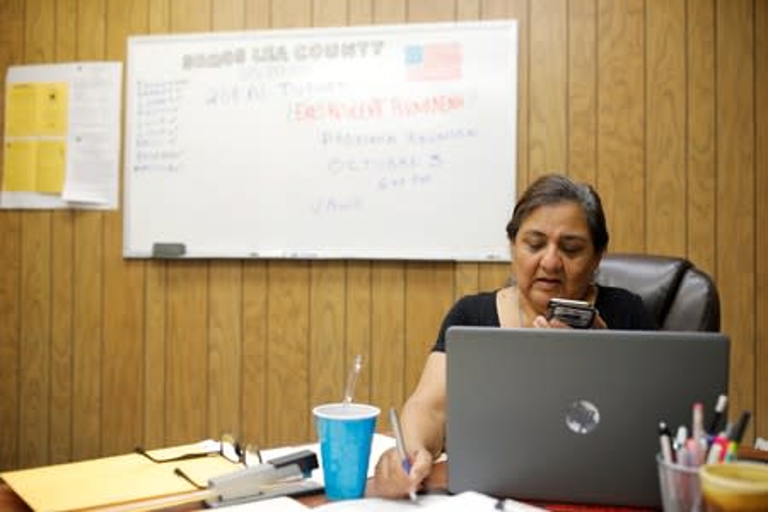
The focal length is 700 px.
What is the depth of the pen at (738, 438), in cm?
79.9
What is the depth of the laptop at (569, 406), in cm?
92.4
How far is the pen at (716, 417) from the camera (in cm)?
86.3
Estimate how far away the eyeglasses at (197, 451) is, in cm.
118.3
